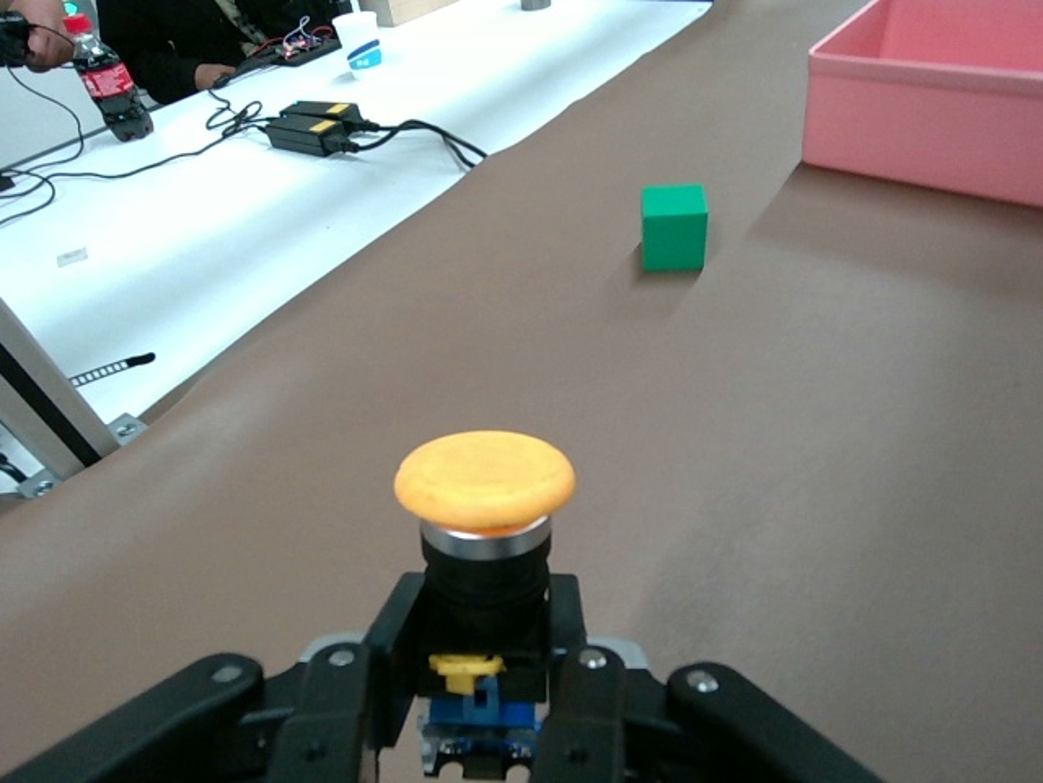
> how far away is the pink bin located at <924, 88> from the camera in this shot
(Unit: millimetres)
Looks like 505 millimetres.
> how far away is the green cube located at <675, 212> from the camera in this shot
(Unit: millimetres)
Looks like 477 millimetres.
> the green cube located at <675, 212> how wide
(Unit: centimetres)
Best guess: 4.8 centimetres.
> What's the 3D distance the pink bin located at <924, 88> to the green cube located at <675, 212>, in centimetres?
roughly 23.7 centimetres
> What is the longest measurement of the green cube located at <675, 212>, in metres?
0.067 metres or so.
